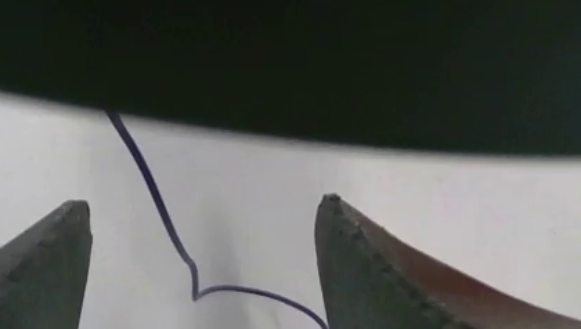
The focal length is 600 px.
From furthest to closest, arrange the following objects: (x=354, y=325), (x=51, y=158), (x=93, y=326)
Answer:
1. (x=51, y=158)
2. (x=93, y=326)
3. (x=354, y=325)

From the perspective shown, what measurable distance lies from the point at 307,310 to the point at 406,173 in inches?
3.38

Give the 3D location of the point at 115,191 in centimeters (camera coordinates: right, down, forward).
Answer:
(-6.9, 1.1, 22.8)

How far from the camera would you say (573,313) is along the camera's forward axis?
0.910 ft

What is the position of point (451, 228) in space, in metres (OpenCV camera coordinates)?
(0.070, 0.028, 0.277)

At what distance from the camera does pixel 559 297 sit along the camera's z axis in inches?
10.97

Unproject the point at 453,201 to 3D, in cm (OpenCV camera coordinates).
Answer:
(7.2, 1.6, 28.5)

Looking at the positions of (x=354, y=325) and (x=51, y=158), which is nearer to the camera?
(x=354, y=325)

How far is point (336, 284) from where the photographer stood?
12.5 cm

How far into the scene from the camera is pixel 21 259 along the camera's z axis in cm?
9.8

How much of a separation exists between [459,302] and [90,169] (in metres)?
0.176

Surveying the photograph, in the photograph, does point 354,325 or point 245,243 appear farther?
point 245,243

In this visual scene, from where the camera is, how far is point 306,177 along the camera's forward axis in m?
0.263

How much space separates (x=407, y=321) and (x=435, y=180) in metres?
0.211

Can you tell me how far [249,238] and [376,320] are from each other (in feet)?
0.476

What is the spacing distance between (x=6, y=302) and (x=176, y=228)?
150 mm

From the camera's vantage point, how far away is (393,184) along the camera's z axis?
278 mm

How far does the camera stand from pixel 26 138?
0.740ft

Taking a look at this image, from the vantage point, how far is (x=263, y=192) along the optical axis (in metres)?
0.252

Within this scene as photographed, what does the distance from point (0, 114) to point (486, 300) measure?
202mm

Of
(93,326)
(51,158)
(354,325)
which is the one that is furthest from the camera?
(51,158)

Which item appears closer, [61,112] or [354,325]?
[354,325]

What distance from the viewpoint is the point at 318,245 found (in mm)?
144
